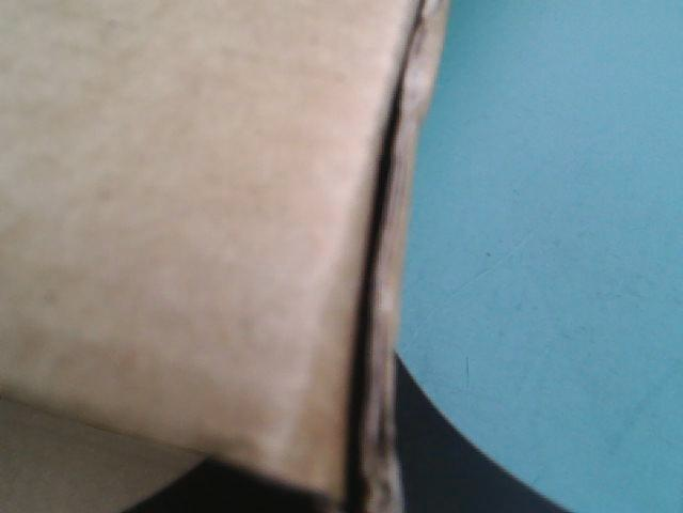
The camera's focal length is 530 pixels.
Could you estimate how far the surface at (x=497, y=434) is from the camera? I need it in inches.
8.4 inches

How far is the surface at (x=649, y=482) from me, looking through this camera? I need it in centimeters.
20.9 centimeters

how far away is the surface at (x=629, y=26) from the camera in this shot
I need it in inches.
12.1 inches

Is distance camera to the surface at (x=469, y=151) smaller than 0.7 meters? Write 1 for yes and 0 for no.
1

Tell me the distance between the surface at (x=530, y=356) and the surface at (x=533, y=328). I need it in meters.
0.013 meters

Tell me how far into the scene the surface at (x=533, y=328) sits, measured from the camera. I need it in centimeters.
23.5 centimeters

